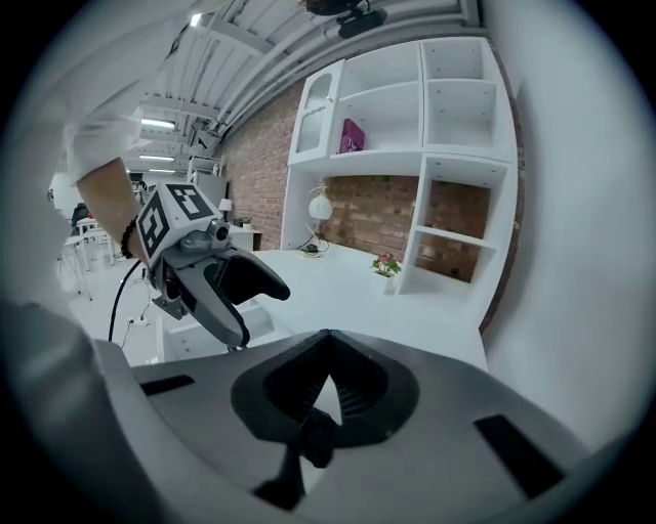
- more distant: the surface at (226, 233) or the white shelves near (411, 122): white shelves near (411, 122)
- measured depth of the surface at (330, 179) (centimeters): 104.1
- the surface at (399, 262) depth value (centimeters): 82.3
